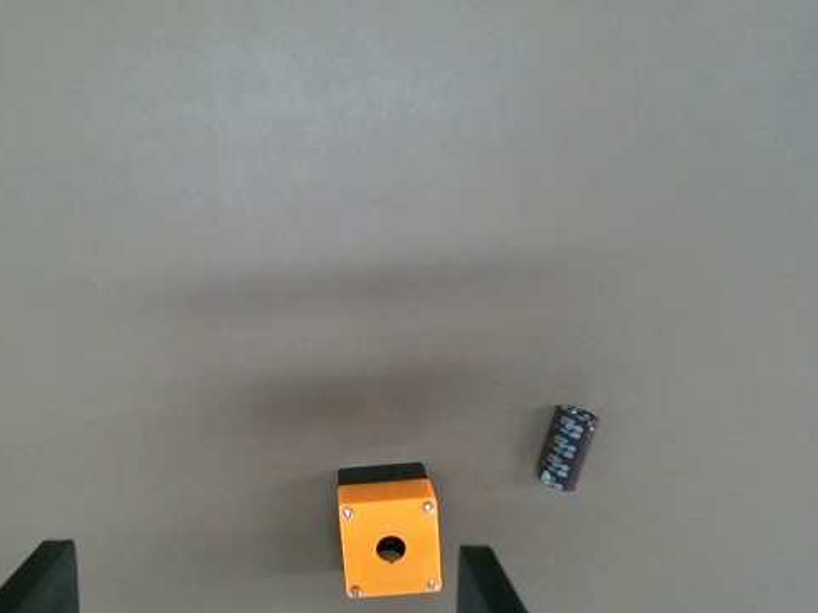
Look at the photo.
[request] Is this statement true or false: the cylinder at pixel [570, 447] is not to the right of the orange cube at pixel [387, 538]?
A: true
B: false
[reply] B: false
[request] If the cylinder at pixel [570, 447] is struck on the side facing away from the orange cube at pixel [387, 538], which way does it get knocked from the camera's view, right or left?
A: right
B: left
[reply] B: left
